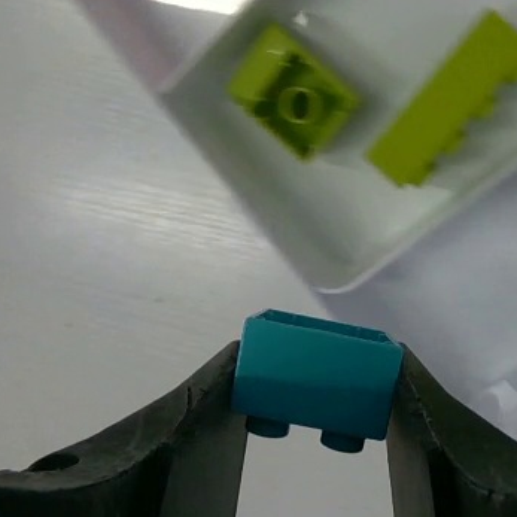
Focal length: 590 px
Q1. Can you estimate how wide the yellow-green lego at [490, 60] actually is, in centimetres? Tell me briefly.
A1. For the yellow-green lego at [490, 60], the width is 1.9 centimetres.

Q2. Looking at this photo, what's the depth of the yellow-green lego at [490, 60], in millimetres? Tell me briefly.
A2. The yellow-green lego at [490, 60] lies at roughly 190 millimetres from the camera.

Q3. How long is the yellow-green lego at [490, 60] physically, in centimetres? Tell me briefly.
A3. Along its longest axis, the yellow-green lego at [490, 60] measures 6.2 centimetres.

